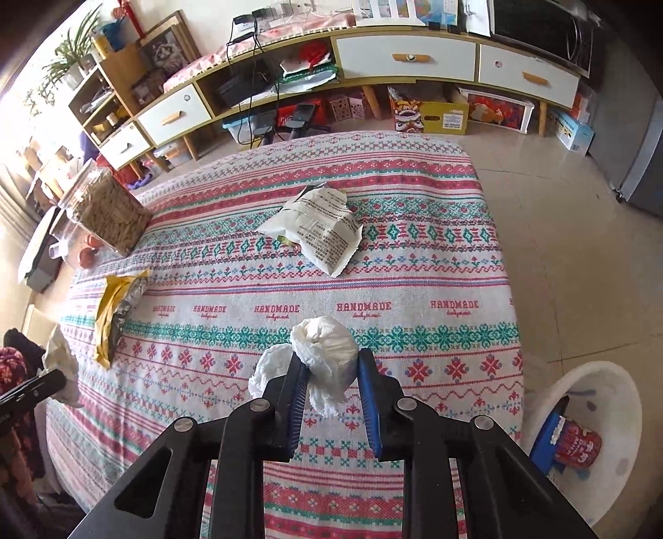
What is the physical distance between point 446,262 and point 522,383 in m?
0.11

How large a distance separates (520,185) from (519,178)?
0.04m

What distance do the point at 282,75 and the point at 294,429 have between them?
3.389ft

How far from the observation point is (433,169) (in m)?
0.24

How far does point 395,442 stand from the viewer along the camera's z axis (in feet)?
0.21

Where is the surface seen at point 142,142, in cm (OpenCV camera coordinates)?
(-92.2, -72.2, 81.2)

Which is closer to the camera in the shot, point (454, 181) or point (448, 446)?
point (448, 446)

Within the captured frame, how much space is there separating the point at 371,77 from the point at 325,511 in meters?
1.02

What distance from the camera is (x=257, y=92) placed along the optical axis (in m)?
0.72

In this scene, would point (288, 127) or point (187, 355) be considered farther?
point (288, 127)

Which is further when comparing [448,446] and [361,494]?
[361,494]

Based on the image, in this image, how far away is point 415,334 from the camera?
170 mm

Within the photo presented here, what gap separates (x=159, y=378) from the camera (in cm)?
19.6

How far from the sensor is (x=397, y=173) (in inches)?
9.35

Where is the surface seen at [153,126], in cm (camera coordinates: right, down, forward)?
(-80.7, -74.1, 74.7)

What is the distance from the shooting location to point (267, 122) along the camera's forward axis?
2.586 feet

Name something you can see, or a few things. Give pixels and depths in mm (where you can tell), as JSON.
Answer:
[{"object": "red can", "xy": [578, 446]}, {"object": "white bin", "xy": [613, 390]}, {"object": "white printed packet", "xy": [319, 224], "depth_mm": 207}, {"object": "white tissue wad", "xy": [325, 353], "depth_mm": 109}]

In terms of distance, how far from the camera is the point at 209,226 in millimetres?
265
